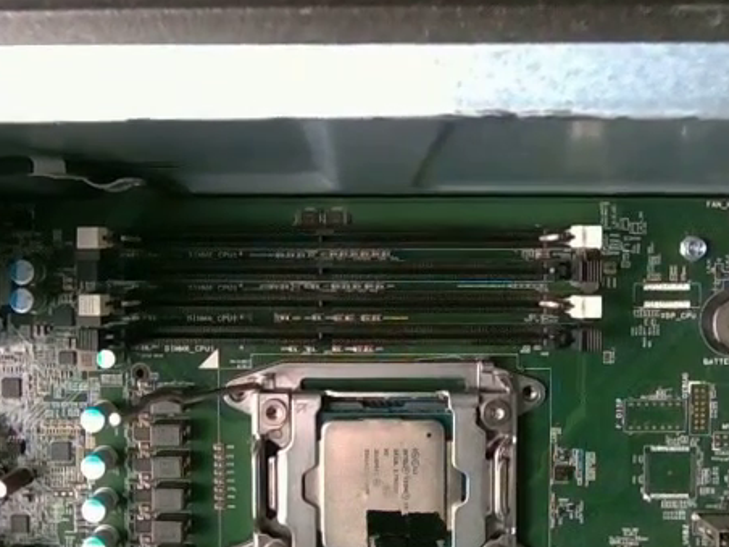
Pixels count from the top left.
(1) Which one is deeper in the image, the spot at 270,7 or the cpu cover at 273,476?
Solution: The cpu cover at 273,476.
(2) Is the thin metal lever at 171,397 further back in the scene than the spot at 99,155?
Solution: Yes.
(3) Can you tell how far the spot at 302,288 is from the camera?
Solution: 20.4 centimeters.
